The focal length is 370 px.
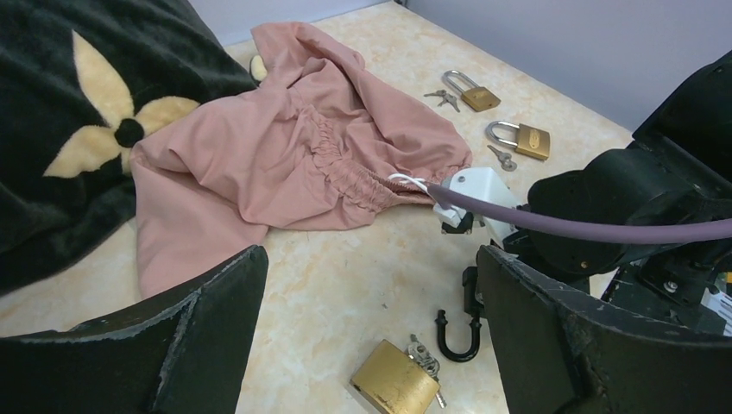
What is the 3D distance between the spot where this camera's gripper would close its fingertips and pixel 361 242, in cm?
29.1

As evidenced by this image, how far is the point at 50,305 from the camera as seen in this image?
34.5cm

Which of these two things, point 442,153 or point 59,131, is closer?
point 59,131

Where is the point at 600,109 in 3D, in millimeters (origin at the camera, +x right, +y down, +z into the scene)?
(470, -200, 761)

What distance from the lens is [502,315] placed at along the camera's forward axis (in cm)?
12.1

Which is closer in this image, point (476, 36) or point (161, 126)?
point (161, 126)

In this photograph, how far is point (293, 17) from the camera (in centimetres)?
76.8

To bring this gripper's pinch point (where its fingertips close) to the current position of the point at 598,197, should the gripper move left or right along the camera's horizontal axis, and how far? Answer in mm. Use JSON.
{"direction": "right", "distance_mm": 119}

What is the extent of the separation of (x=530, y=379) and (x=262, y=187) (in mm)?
373

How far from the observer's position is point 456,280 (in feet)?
1.391

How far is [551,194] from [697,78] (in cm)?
10.5

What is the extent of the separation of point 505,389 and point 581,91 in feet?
2.685

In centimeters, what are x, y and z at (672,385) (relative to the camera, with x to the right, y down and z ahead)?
(4.5, 2.7, 5.5)

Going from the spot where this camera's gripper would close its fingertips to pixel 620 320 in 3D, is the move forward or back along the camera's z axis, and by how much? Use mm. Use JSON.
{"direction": "back", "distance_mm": 73}

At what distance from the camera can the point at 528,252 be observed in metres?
0.271

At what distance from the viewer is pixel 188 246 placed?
37.0 cm

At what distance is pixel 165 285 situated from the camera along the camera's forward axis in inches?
13.76

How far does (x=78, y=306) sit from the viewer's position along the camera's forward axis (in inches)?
13.69

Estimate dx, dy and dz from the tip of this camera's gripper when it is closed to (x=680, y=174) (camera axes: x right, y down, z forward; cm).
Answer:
(17.1, -3.7, 5.5)

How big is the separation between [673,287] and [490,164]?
0.270 meters

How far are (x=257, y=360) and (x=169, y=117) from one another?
0.275 meters

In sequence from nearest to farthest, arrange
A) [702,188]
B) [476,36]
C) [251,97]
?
[702,188]
[251,97]
[476,36]

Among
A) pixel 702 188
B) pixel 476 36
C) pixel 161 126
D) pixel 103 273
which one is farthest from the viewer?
pixel 476 36

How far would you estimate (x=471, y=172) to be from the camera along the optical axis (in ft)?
1.024

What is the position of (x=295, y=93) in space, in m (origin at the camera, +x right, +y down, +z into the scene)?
(-0.104, -0.155, 0.509)

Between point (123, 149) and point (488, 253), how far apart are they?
15.66 inches

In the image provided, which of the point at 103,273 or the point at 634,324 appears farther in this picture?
the point at 103,273
